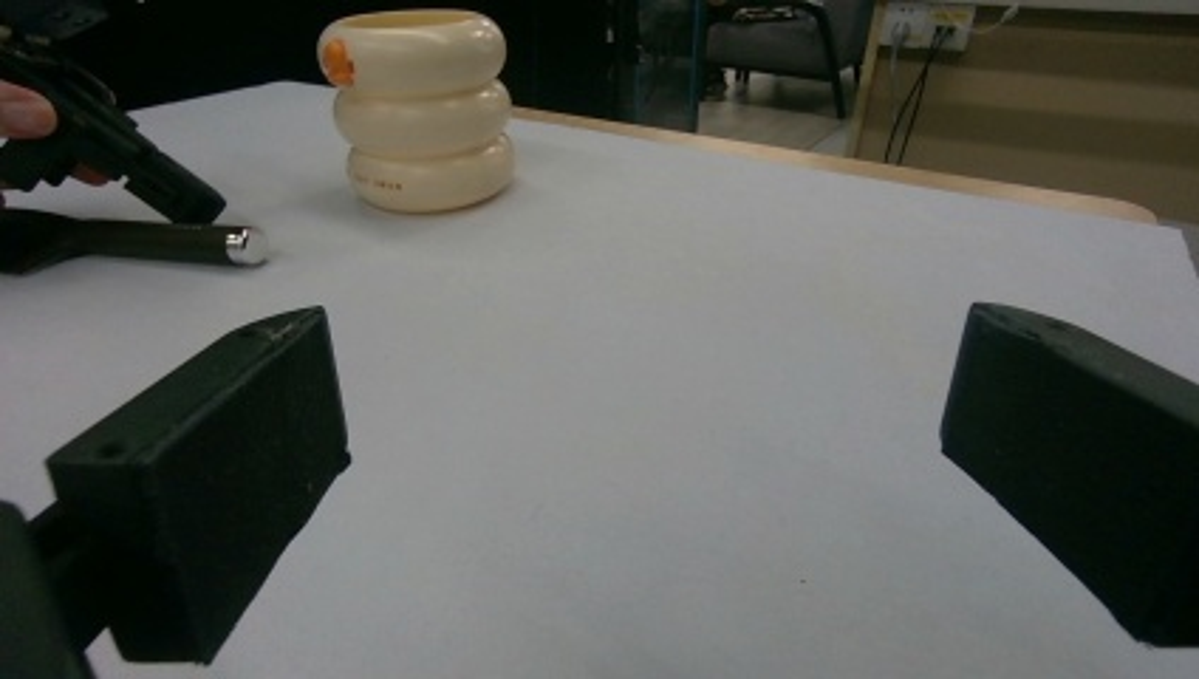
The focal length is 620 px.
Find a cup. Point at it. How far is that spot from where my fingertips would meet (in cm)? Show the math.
Where the fingertips would meet: pixel (647, 375), depth: about 11.2 cm
Cup: pixel (411, 60), depth: about 31.3 cm
Ahead = object depth - fingertip depth = 31.3 - 11.2 = 20.1 cm
Right of the fingertips: about -10.4 cm
Down from the fingertips: about -14.9 cm
Straight-line distance = sqrt(ahead^2 + right^2 + down^2) = sqrt(20.1^2 + (-10.4)^2 + (-14.9)^2) = 27.1 cm
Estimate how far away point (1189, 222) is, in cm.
118.2
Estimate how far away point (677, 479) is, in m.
0.186
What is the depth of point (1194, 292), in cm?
26.9
